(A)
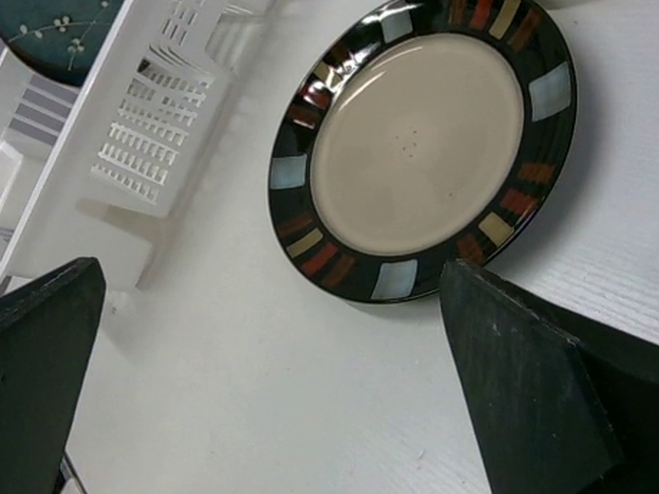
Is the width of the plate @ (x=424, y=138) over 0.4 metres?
No
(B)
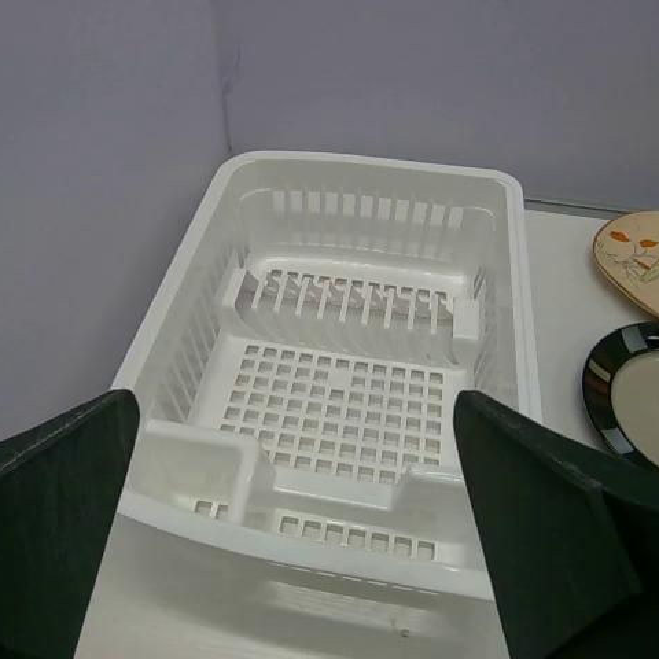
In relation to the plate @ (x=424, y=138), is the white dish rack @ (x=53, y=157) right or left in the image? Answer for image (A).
Left
